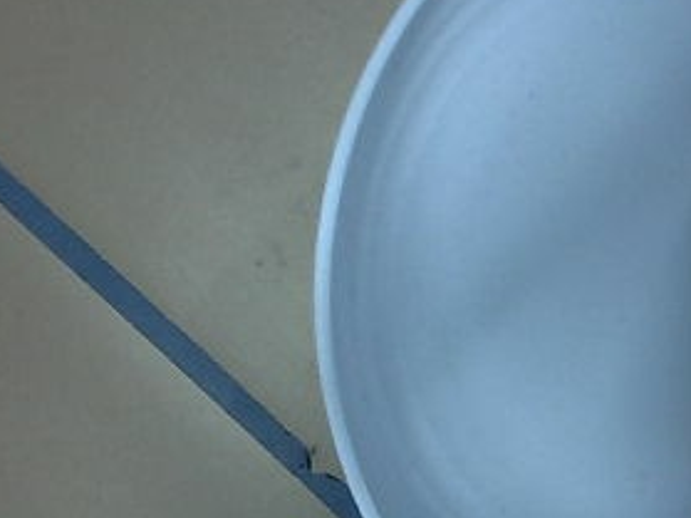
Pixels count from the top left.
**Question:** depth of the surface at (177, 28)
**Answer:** approximately 34.5 cm

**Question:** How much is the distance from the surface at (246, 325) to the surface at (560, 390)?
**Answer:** approximately 10.1 cm

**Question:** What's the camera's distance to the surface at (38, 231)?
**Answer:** approximately 36.6 cm

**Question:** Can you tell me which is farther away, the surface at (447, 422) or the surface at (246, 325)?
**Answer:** the surface at (246, 325)

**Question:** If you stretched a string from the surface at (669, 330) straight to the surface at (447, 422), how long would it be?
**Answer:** approximately 6.9 cm

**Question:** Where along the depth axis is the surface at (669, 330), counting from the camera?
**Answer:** approximately 31.7 cm

